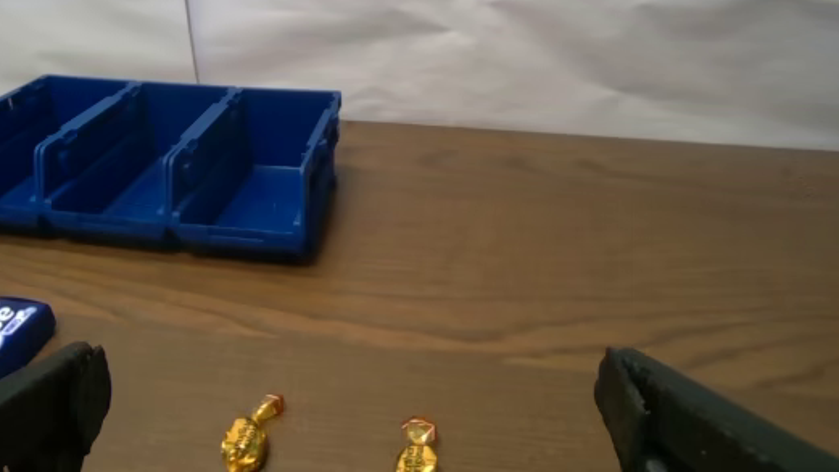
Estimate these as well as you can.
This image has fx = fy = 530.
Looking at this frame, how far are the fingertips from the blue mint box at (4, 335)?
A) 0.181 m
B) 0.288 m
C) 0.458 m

B

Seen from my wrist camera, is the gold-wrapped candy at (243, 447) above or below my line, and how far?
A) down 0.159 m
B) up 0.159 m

A

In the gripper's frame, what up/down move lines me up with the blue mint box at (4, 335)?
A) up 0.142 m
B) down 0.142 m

B

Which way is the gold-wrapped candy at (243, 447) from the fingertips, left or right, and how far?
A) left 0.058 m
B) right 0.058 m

A

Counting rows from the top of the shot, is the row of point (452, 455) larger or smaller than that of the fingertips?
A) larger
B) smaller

A

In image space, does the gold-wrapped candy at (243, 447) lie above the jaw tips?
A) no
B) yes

A

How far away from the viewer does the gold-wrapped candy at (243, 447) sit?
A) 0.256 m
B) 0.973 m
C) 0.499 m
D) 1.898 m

A

